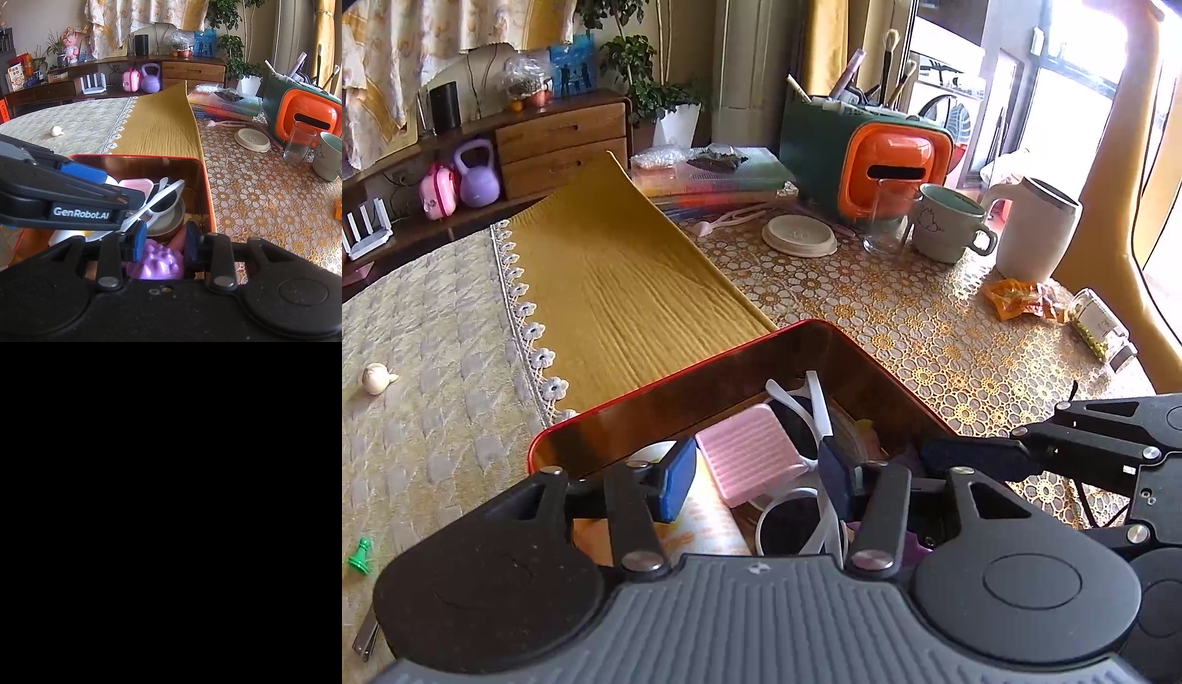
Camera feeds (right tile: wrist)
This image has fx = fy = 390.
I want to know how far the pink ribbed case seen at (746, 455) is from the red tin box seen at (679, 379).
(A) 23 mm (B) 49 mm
(B) 49 mm
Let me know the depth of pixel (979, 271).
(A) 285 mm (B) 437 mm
(B) 437 mm
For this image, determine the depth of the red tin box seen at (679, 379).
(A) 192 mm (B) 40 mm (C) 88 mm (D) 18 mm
(A) 192 mm
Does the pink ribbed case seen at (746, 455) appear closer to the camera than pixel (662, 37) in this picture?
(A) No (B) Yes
(B) Yes
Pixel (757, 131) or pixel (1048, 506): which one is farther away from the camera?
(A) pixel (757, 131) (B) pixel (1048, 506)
(A) pixel (757, 131)
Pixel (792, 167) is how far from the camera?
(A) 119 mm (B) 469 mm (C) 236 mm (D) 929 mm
(B) 469 mm
